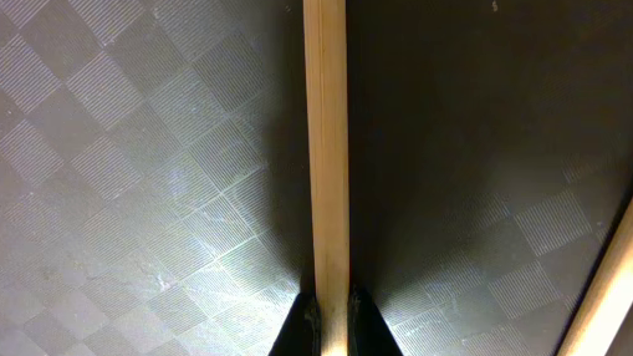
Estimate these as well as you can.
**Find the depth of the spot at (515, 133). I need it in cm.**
approximately 7.8 cm

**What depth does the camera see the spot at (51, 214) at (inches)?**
approximately 3.9 in

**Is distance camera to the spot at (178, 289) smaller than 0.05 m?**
no

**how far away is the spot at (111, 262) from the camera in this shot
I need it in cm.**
approximately 10.2 cm

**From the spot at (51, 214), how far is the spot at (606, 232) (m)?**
approximately 0.126 m

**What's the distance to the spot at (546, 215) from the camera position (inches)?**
approximately 3.2 in

